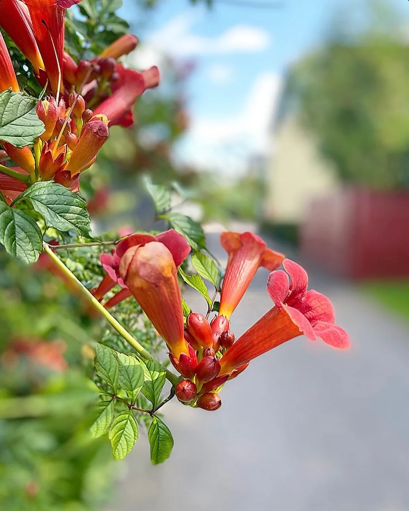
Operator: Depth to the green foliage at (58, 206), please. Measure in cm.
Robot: 41.5
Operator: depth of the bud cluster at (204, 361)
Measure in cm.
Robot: 42.0
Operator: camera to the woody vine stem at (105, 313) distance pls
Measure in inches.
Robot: 16.5
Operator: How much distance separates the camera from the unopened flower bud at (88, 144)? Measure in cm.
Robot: 42.5
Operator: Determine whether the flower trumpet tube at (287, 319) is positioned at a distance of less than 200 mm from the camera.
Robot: no
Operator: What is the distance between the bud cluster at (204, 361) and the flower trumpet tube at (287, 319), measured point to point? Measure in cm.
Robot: 4.9
